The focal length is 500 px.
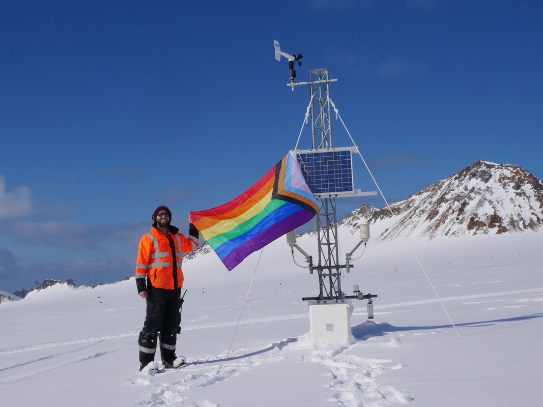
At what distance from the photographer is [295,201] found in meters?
9.52

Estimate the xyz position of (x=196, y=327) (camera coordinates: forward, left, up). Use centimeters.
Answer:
(1561, 233, -388)

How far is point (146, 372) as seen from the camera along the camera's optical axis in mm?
7653

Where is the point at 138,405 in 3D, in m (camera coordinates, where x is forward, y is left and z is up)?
(5.74, 1.53, -2.33)

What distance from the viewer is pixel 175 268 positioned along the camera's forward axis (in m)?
8.22

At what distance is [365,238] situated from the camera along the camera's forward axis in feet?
33.0

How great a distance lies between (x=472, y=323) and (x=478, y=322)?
0.23 meters

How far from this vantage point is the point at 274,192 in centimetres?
964

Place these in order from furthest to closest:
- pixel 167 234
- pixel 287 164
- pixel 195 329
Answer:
pixel 195 329, pixel 287 164, pixel 167 234

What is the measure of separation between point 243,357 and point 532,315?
7245 mm

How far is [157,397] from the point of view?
19.9 ft

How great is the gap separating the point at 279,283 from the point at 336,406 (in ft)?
138

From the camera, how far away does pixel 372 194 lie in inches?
380

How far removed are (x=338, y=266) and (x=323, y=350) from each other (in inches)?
83.2

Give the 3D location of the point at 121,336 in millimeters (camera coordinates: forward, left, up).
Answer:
(14771, 4426, -3924)

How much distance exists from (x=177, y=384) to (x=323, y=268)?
4.24 metres

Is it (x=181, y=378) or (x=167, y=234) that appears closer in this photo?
(x=181, y=378)

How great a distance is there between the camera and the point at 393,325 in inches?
466

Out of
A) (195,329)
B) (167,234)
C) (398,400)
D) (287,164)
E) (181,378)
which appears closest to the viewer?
(398,400)

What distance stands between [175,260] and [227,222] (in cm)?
154

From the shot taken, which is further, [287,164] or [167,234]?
[287,164]

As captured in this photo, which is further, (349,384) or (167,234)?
(167,234)

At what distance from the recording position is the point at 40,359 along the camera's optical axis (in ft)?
35.3
